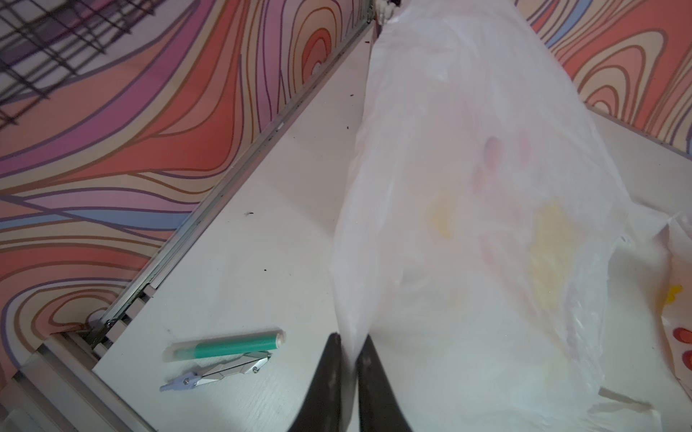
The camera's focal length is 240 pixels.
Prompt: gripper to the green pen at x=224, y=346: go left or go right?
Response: left

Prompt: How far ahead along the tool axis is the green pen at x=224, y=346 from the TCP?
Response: ~12.3 centimeters

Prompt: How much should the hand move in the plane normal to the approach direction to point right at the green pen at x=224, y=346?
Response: left: 14.3 centimeters, down: 16.9 centimeters

